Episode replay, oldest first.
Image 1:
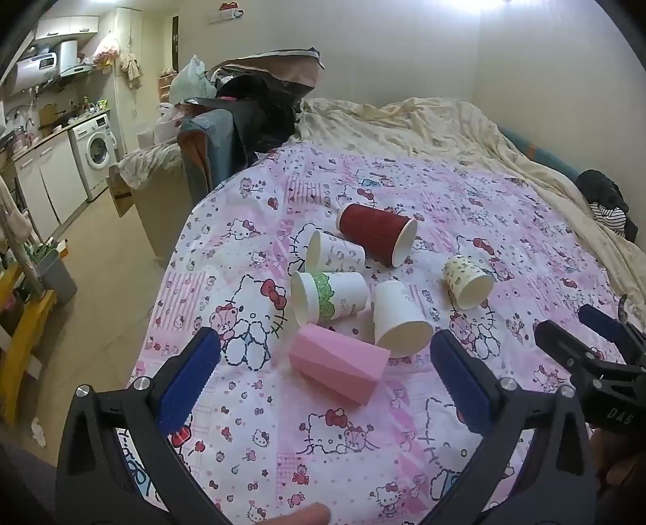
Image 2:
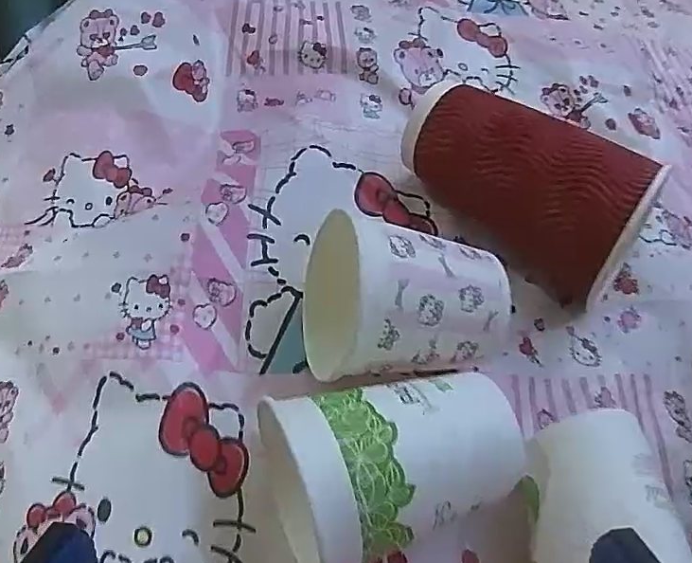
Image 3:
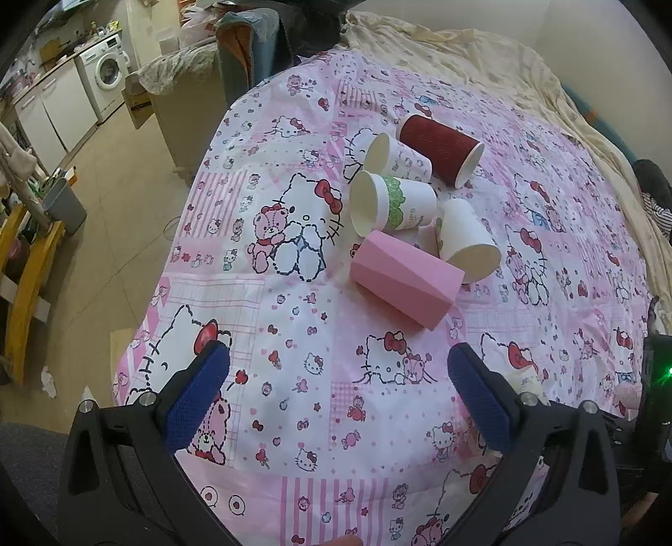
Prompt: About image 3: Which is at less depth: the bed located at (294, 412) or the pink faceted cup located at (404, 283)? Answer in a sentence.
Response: Looking at the bed located at (294, 412) and the pink faceted cup located at (404, 283), what sits nearer the lens is the bed.

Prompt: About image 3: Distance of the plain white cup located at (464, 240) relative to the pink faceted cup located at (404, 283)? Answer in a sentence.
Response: The distance separating the pink faceted cup located at (404, 283) and the plain white cup located at (464, 240) is roughly 8.2 centimetres.

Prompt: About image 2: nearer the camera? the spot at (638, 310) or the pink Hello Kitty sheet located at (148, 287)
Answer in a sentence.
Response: Of the spot at (638, 310) and the pink Hello Kitty sheet located at (148, 287), the one in front from the camera's view is the pink Hello Kitty sheet located at (148, 287).

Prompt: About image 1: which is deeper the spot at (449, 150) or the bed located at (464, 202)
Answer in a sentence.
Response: For the spot at (449, 150) versus the bed located at (464, 202), the deeper object is the spot at (449, 150).

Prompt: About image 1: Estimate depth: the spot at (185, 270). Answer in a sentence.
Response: Along the camera's viewing axis, the spot at (185, 270) is 35.4 centimetres out.

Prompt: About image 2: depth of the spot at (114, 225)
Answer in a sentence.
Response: The spot at (114, 225) has a depth from the camera of 28.0 centimetres.

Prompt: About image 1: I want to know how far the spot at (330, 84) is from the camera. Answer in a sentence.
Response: The distance between the lens and the spot at (330, 84) is 131.3 centimetres.

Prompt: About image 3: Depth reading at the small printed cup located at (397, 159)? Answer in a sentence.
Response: The distance between the lens and the small printed cup located at (397, 159) is 27.9 centimetres.

